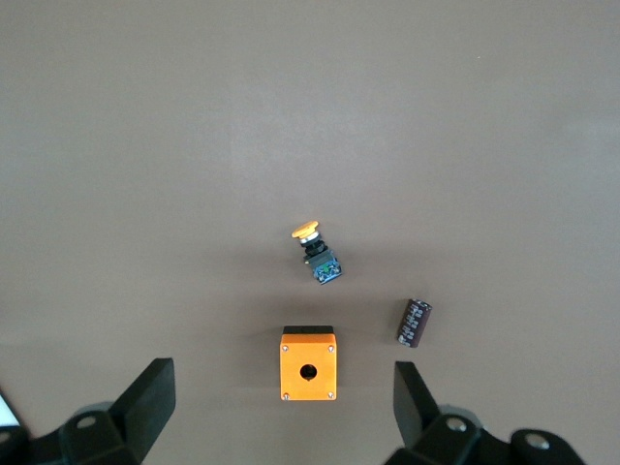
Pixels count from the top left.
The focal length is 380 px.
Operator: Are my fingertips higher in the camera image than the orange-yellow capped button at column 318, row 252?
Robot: no
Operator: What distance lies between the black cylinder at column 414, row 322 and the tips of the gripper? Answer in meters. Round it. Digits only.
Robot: 0.38
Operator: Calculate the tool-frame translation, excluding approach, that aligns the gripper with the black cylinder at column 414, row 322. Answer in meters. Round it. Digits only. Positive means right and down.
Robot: [0.15, 0.10]
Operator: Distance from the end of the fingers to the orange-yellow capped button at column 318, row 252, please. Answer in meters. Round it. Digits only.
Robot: 0.34
